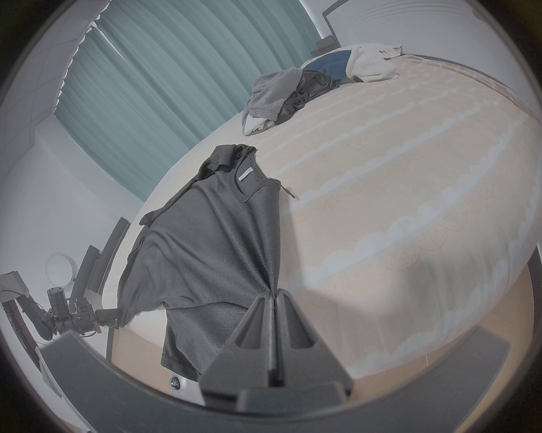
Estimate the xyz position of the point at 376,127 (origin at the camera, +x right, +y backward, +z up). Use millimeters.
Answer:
(150, -157, 126)

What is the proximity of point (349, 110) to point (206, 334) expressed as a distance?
390 mm

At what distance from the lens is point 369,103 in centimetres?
20.1

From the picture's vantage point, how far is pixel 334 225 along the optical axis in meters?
0.118

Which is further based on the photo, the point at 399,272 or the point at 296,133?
the point at 296,133

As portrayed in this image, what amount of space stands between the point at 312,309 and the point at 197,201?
269 millimetres

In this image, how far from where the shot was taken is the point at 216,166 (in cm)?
27.9

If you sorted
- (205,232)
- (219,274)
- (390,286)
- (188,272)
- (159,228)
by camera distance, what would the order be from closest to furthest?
(390,286) → (219,274) → (188,272) → (205,232) → (159,228)

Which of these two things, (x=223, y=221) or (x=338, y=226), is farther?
(x=223, y=221)

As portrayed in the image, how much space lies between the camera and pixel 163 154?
5.081 ft

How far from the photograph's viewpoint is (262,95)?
306 millimetres

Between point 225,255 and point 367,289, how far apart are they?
129mm

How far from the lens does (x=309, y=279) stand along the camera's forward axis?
10.3cm

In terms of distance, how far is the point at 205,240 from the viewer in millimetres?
179

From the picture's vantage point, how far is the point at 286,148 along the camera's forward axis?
0.793 ft

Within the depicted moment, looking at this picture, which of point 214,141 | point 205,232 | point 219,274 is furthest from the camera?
point 214,141

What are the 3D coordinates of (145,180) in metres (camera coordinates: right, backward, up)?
(-1.937, -1.796, 0.561)

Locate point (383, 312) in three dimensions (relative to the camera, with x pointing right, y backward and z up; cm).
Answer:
(6.9, -6.5, -5.9)

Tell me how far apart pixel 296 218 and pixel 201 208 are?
17.6cm

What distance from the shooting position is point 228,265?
13.5 cm

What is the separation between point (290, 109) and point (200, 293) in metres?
0.428

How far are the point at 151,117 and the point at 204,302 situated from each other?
2079 millimetres

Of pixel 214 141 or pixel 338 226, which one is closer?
pixel 338 226
